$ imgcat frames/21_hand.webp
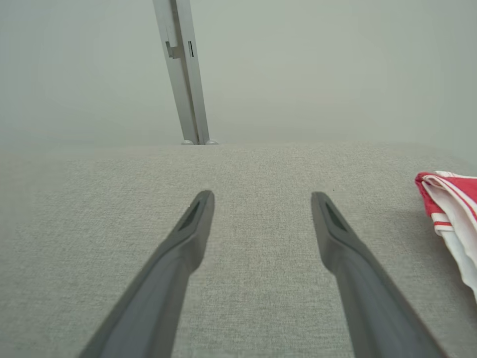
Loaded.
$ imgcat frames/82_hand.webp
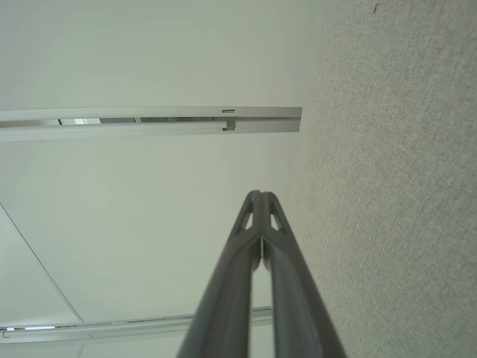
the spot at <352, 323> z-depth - 10.4 in.
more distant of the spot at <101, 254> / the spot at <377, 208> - The spot at <101, 254>.
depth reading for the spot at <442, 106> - 5.4 in.
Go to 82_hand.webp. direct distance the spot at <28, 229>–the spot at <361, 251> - 36.9 in.
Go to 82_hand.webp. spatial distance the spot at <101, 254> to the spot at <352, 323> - 32.5 in.
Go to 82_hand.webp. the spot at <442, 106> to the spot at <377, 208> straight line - 3.9 in.
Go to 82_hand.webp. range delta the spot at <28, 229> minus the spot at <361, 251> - 20.9 in.
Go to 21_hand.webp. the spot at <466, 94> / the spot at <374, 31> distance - 12.7 in.
